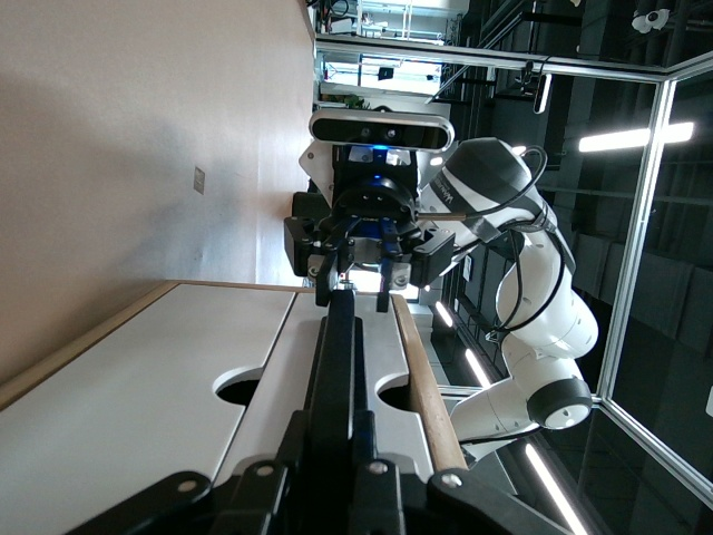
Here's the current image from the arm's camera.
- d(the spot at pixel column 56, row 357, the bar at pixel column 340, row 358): 6.5 inches.
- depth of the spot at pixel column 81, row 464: 6.4 inches.
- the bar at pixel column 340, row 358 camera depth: 7.1 inches.
